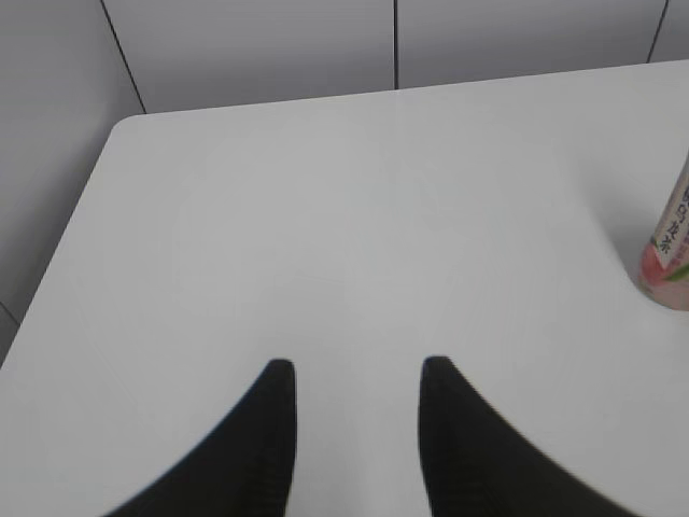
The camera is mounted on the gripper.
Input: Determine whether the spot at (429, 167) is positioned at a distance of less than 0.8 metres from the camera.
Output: Yes
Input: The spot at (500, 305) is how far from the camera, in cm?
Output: 46.5 centimetres
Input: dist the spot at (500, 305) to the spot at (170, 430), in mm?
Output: 288 millimetres
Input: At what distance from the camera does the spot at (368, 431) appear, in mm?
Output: 391 millimetres
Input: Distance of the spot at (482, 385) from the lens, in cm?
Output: 41.1 centimetres
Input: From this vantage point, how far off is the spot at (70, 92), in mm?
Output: 655 millimetres
